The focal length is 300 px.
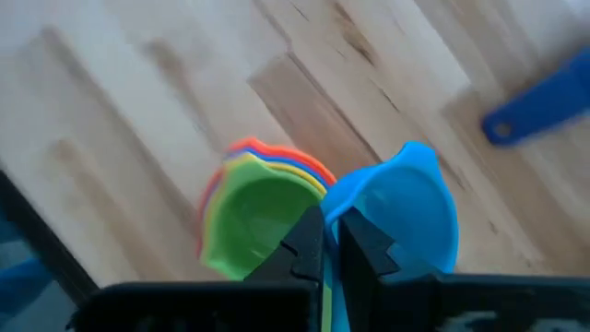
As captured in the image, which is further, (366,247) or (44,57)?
(44,57)

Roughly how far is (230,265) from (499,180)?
0.201m

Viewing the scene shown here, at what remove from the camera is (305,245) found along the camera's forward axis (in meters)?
0.072

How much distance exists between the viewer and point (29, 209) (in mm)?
222

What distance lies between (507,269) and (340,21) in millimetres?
225

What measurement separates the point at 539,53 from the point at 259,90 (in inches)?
8.21

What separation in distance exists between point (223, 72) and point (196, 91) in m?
0.024

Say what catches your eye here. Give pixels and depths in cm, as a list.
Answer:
- held cup (406, 212): 12.6 cm

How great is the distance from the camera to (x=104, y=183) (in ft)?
0.727

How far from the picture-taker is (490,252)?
0.225 m

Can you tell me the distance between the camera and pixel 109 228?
22.3 cm

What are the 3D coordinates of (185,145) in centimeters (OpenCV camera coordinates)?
(-8.5, -1.6, 22.1)

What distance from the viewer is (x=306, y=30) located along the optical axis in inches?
8.55

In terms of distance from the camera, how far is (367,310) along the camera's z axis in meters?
0.064

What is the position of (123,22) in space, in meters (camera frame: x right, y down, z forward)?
(-0.129, -0.106, 0.216)

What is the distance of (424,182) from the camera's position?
121mm

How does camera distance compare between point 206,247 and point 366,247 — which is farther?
point 206,247

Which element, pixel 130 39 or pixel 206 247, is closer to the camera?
pixel 206 247
